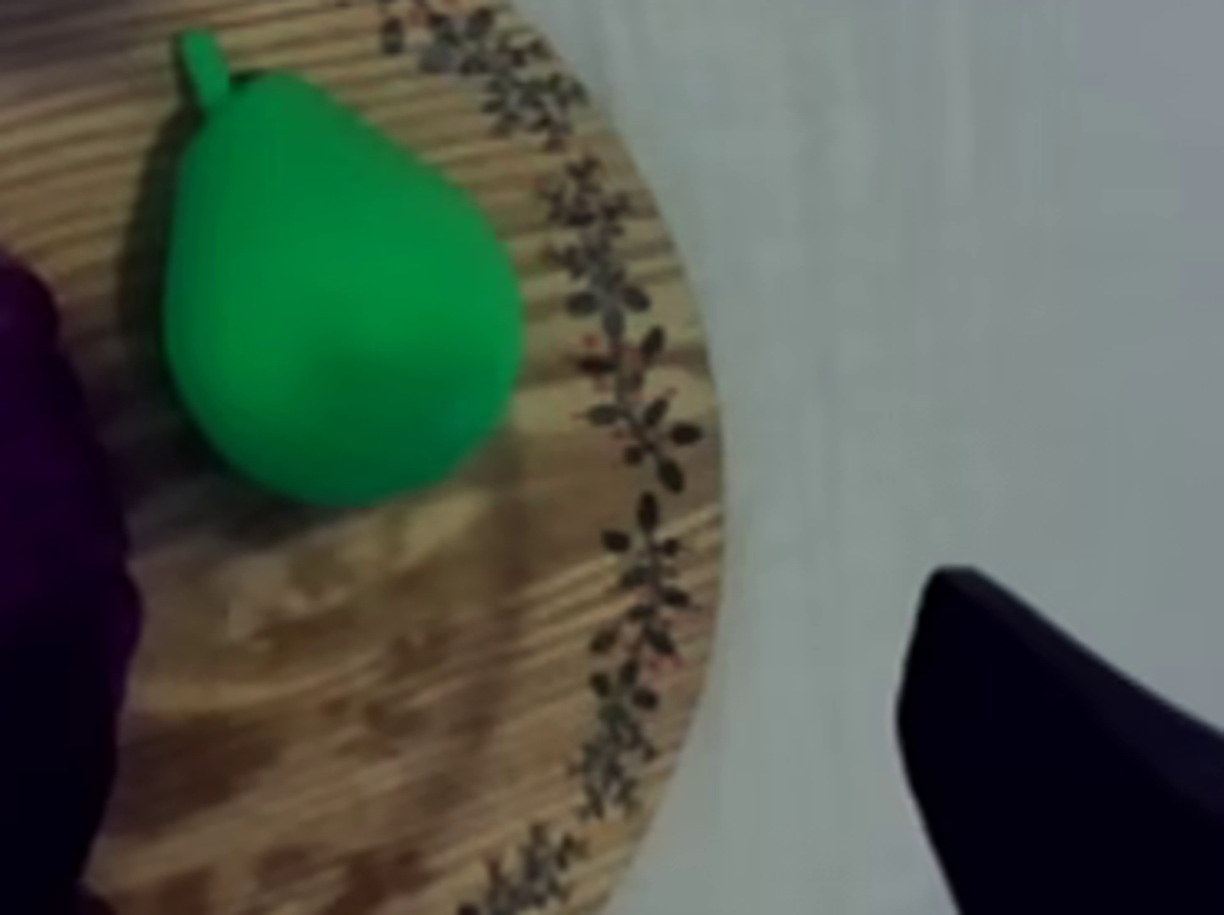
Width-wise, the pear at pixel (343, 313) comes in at 0.07 meters.
